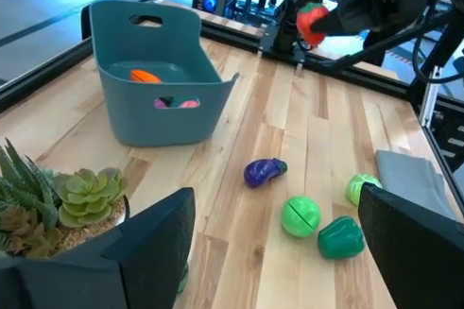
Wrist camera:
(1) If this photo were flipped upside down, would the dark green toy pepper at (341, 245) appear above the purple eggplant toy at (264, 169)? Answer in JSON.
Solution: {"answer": "yes"}
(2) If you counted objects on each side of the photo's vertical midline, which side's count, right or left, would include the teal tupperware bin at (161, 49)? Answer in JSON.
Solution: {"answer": "left"}
